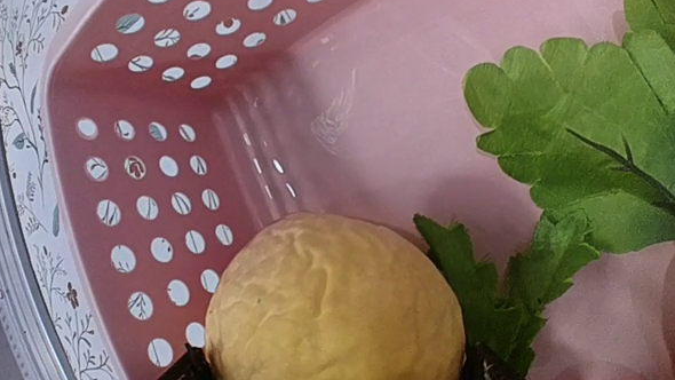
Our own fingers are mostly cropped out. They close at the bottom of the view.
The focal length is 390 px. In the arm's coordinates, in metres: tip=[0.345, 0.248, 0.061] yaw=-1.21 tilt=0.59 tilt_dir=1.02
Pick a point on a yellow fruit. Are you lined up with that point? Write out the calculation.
Yellow fruit: pixel (335, 346)
Going straight down, the gripper lands at: (336, 366)
Error right in the picture ≈ 0.008 m
Error up in the picture ≈ 0.016 m
Picture right, in the arm's axes = (cos(yaw), sin(yaw)) = (cos(-1.21), sin(-1.21)) = (0.353, -0.936)
Picture up, in the arm's axes = (-sin(yaw), cos(yaw)) = (0.936, 0.353)
Move = error right · picture right + error up · picture up = 0.008 · (0.353, -0.936) + 0.016 · (0.936, 0.353) = (0.018, -0.002) m
New position = tip + move = (0.345, 0.248) + (0.018, -0.002) = (0.363, 0.246) m
Distance to move = √(0.018² + (-0.002)²) = 0.018 m
Lined up (within 0.02 m)? 0.018 < 0.02, so yes
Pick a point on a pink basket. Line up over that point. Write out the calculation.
Pink basket: pixel (219, 107)
Going straight down, the gripper lands at: (336, 366)
Error right in the picture ≈ -0.073 m
Error up in the picture ≈ 0.082 m
Picture right, in the arm's axes = (cos(yaw), sin(yaw)) = (cos(-1.21), sin(-1.21)) = (0.353, -0.936)
Picture up, in the arm's axes = (-sin(yaw), cos(yaw)) = (0.936, 0.353)
Move = error right · picture right + error up · picture up = -0.073 · (0.353, -0.936) + 0.082 · (0.936, 0.353) = (0.051, 0.097) m
New position = tip + move = (0.345, 0.248) + (0.051, 0.097) = (0.396, 0.345) m
Distance to move = √(0.051² + 0.097²) = 0.110 m
Lined up to begin with (within 0.02 m)? 0.110 ≥ 0.02, so no
